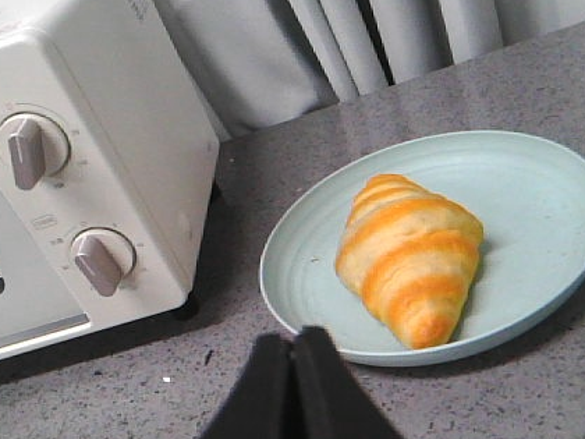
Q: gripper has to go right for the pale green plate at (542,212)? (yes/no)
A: Yes
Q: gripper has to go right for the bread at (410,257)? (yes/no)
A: Yes
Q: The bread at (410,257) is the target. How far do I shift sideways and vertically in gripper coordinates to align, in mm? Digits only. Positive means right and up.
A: 62, -84
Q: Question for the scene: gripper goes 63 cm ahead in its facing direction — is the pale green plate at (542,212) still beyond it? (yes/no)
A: No
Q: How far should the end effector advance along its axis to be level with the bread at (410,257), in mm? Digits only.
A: 222
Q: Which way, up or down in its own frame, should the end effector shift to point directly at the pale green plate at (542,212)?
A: down
